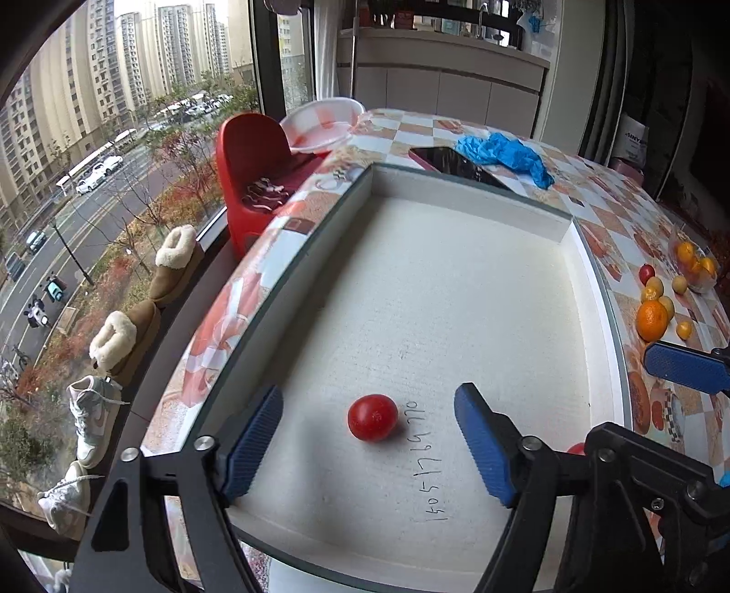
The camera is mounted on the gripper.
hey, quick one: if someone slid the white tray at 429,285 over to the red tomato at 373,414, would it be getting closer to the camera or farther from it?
Closer
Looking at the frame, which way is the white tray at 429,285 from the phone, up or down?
Down
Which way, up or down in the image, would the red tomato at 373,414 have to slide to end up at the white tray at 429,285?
Up
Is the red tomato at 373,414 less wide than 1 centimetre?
No
